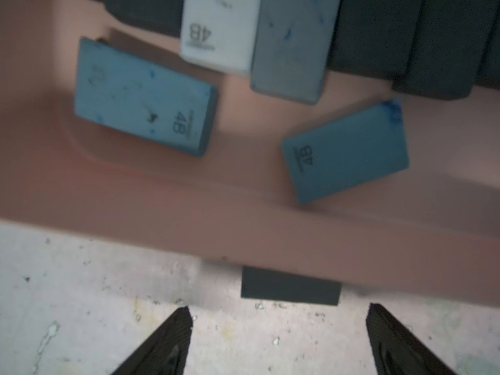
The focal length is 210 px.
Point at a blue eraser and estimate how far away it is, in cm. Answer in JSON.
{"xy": [143, 97], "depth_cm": 7.4}
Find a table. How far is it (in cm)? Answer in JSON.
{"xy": [68, 308], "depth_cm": 10.5}
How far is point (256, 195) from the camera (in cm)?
9.4
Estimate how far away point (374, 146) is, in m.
0.079
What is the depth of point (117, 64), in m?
0.072
